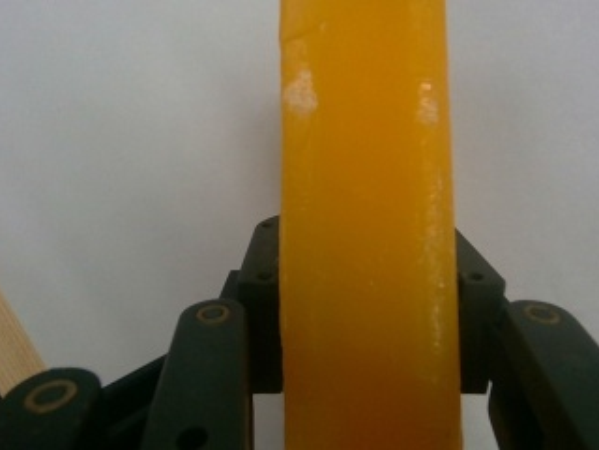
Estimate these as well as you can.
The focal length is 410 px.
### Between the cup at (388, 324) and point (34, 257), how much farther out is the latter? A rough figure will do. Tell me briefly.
I don't see any cup in this image.

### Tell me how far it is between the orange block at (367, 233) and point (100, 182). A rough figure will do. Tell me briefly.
As the crow flies, the orange block at (367, 233) to point (100, 182) is 11 centimeters.

